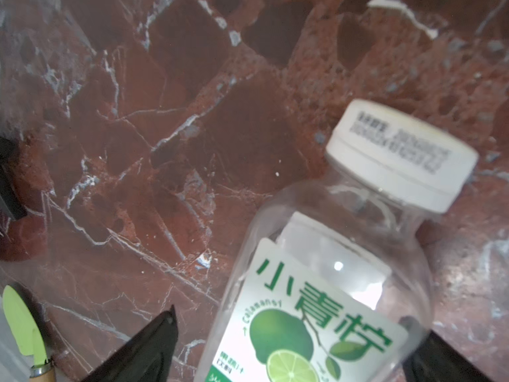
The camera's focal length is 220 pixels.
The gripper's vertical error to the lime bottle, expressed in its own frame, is 0.022 meters up.
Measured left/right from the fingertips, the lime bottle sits 0.015 meters to the right.
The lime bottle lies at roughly 0.074 meters from the camera.
